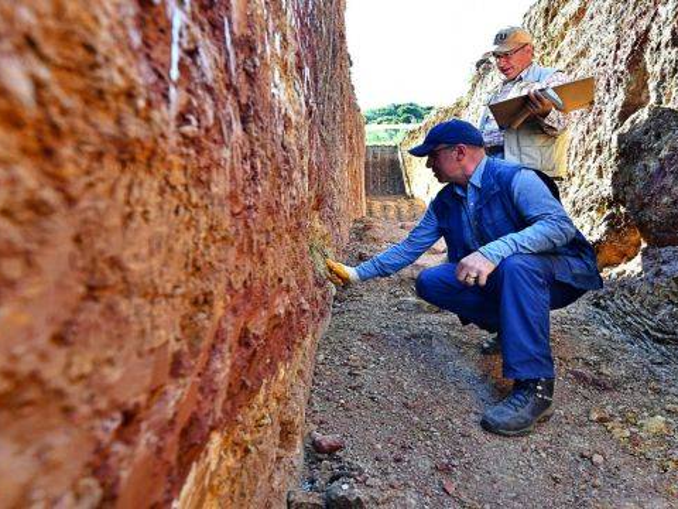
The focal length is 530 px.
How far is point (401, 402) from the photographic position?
1.81m

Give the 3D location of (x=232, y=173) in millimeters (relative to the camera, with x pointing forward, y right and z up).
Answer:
(859, -168, 129)

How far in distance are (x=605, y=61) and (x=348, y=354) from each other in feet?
9.09

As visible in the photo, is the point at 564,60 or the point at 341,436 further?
the point at 564,60

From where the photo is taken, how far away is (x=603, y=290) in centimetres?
274

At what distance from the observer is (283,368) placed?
4.42 feet

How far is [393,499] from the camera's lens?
1376mm

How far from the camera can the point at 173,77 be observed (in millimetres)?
639

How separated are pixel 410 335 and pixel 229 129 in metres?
1.63

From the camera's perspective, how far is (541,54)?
534cm

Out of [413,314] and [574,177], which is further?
[574,177]

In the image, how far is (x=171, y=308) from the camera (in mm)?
656

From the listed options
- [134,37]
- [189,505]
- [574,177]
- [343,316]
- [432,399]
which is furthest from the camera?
[574,177]

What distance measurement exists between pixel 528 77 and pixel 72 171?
2536mm

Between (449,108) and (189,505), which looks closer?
(189,505)

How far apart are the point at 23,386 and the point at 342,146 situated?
406cm

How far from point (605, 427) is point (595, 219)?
167cm

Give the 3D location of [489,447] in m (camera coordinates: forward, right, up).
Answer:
(1.65, 0.48, -0.61)

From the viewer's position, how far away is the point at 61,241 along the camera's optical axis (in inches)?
18.2

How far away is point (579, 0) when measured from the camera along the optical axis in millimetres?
4537

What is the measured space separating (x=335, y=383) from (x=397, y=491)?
0.51 meters

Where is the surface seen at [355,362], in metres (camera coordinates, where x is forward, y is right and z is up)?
(2.01, 0.06, -0.41)

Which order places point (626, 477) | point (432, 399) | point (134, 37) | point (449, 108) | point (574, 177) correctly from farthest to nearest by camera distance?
point (449, 108), point (574, 177), point (432, 399), point (626, 477), point (134, 37)
